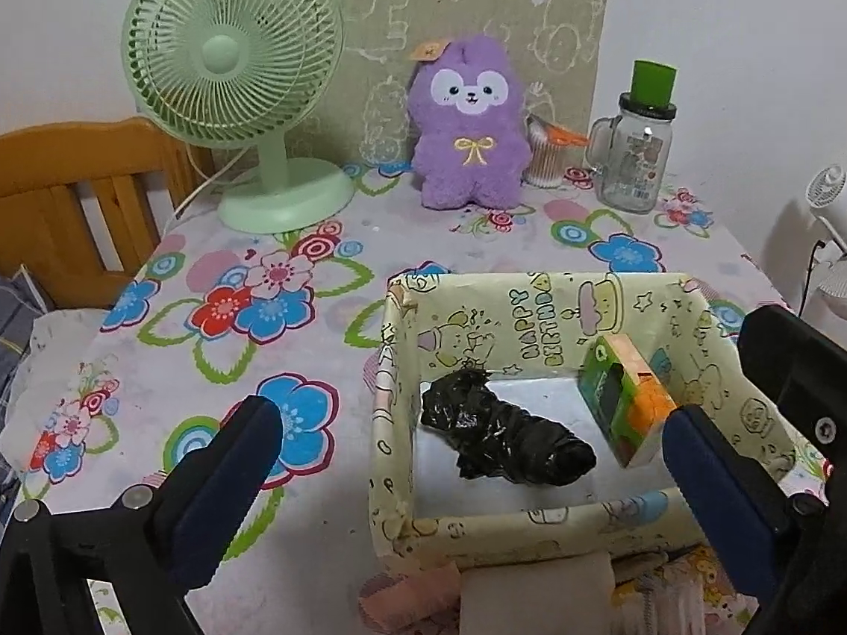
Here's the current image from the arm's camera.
Answer farther or closer: relative to the camera, which way must the white cloth at (549, 611) move to reach the purple plush? farther
Is the purple plush narrow enough for fingers limited to a 16cm opening? (yes/no) yes
To head to the white cloth at (549, 611), should the purple plush move down or up in the image? down
